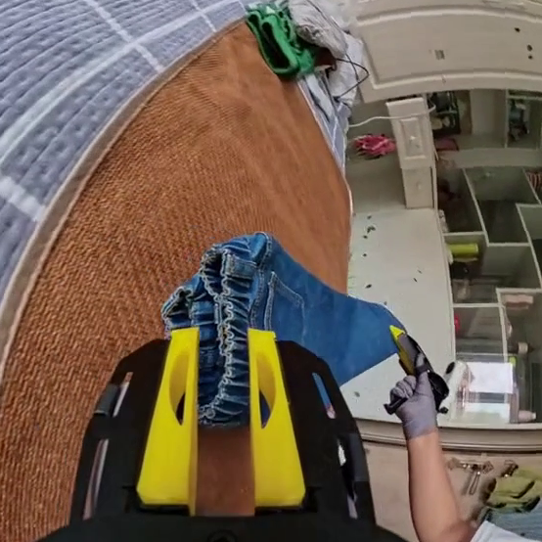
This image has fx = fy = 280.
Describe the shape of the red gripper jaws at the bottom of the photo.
The jaws are yellow, not red.

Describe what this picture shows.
A gripper with yellow jaws is at the waistband of a pair of blue jeans on a brown woven mat, while a gloved hand with a second yellow-tipped gripper reaches the other end, near some shelves.

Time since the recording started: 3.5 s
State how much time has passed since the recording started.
3.5 seconds have passed since the recording started.

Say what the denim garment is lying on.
It is lying mostly on the brown woven mat.

Can you measure pixel [116, 119] to the woven brown mat at [164, 178], in feet? Tell me briefly.
Approximately 0.3 ft.

